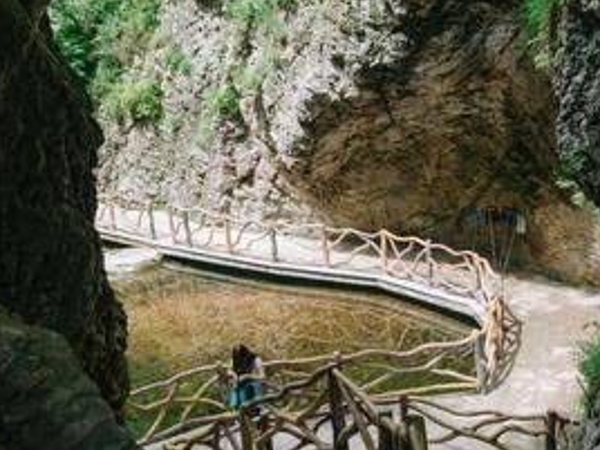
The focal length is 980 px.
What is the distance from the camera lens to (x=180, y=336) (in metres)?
16.9

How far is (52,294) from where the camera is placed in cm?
657

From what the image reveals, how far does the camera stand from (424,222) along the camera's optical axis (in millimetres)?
19394

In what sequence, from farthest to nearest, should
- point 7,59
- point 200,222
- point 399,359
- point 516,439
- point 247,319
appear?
1. point 200,222
2. point 247,319
3. point 399,359
4. point 516,439
5. point 7,59

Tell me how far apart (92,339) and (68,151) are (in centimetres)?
141

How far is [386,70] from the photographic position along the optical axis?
16533mm

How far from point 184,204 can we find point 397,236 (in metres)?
6.75

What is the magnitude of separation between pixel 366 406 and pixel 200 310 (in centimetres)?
1148

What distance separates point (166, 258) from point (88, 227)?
48.1 ft

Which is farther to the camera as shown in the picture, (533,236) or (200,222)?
(200,222)

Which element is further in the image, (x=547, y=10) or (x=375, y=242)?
(x=375, y=242)

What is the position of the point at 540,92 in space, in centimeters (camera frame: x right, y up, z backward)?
(404, 222, -1620)

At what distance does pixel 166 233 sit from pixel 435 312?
8.75 m

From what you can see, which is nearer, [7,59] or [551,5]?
[7,59]

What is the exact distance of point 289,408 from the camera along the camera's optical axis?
10879mm

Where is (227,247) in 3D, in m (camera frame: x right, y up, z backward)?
(-1.52, -0.46, -20.67)

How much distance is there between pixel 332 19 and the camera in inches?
681

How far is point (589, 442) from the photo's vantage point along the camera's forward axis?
304 inches

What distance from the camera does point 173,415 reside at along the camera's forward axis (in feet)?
42.9

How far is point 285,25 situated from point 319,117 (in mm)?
2217

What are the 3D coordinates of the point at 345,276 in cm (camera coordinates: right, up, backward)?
(85, -94, -1810)

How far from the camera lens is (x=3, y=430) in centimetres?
450

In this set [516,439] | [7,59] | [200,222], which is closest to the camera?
[7,59]
